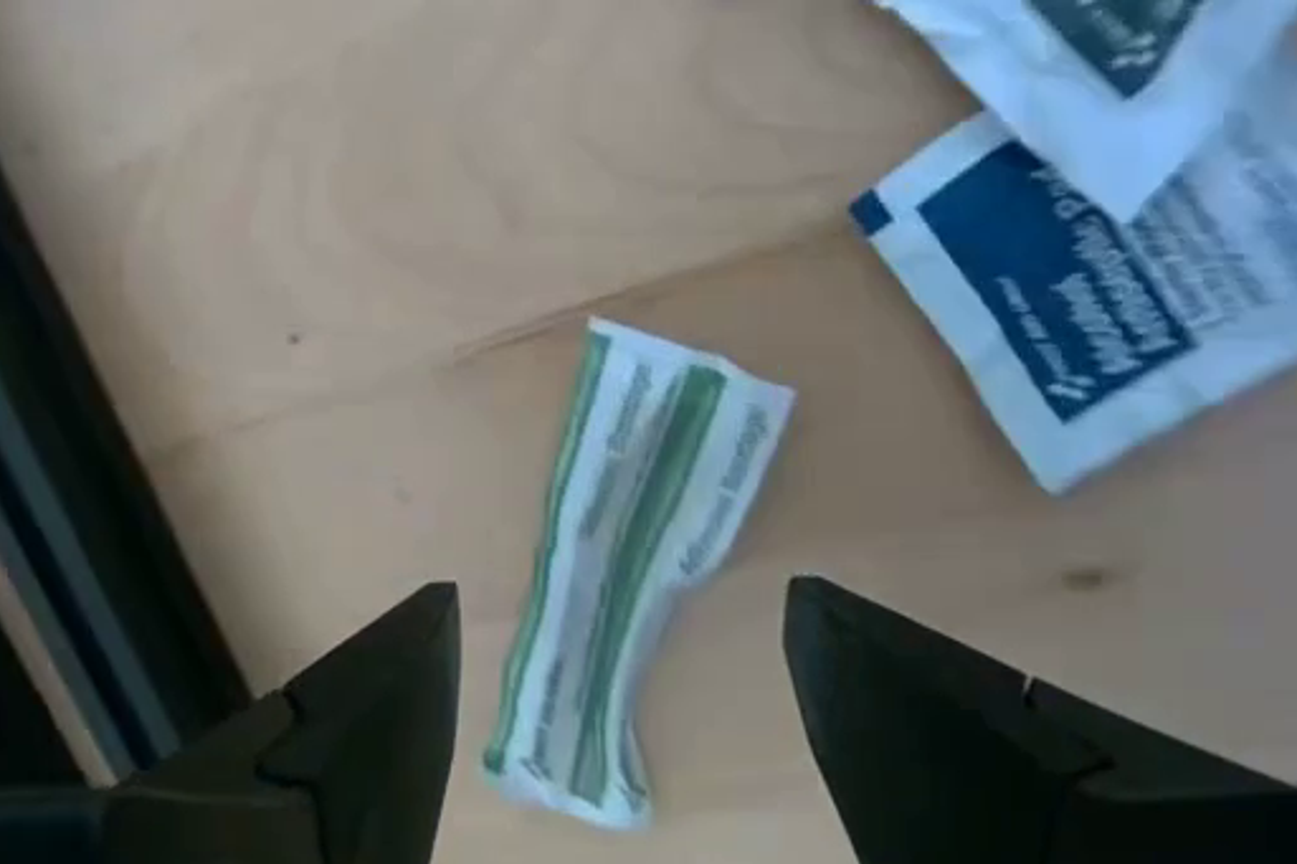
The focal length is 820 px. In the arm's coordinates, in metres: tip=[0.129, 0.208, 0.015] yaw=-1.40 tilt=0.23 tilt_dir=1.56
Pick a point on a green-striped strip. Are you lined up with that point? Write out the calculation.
Green-striped strip: pixel (626, 571)
Spot straight below the gripper: (638, 539)
Error right in the picture ≈ -0.001 m
Error up in the picture ≈ -0.006 m
Picture right, in the arm's axes = (cos(yaw), sin(yaw)) = (cos(-1.40), sin(-1.40)) = (0.170, -0.985)
Picture up, in the arm's axes = (-sin(yaw), cos(yaw)) = (0.985, 0.170)
Move = error right · picture right + error up · picture up = -0.001 · (0.170, -0.985) + (-0.006) · (0.985, 0.170) = (-0.006, 0.000) m
Target = tip + move = (0.129, 0.208) + (-0.006, 0.000) = (0.123, 0.208) m
Distance to move = √((-0.006)² + 0.000²) = 0.006 m
Lined up (within 0.02 m)? 0.006 < 0.02, so yes
